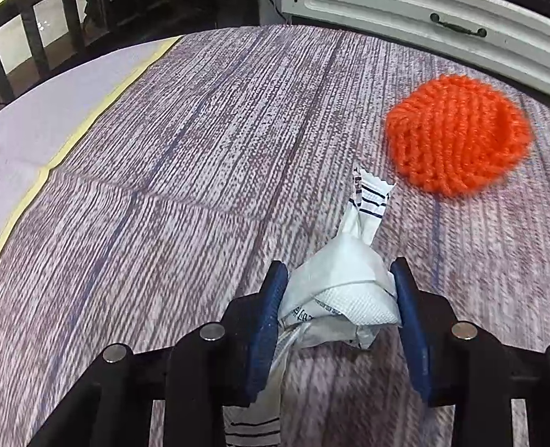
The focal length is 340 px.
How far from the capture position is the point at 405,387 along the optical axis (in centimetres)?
11.8

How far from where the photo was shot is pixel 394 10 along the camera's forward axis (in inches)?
20.79

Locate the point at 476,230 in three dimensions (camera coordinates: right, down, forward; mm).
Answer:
(105, 6, 155)

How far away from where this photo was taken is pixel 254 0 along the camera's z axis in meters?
1.067

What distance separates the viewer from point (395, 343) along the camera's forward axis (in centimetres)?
12.9

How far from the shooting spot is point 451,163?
0.156 m

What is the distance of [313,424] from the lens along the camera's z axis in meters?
0.114

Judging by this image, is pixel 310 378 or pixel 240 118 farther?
pixel 240 118

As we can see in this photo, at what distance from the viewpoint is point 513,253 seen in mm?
144

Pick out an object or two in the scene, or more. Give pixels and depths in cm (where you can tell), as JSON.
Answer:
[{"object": "crumpled white wrapper", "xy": [341, 289], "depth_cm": 9.5}, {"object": "dark railing", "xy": [36, 6]}, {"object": "orange foam net", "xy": [459, 136]}, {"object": "round table", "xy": [173, 171], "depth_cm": 19.3}]

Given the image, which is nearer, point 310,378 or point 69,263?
point 310,378

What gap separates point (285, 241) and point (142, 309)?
0.253 ft

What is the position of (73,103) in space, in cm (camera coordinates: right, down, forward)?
(-18.7, -9.8, 25.1)

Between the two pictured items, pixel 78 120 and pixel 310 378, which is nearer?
pixel 310 378

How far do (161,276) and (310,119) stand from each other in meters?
0.133

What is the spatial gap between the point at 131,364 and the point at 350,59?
26.8cm

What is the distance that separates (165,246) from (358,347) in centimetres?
10.2

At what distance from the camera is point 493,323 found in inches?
4.96
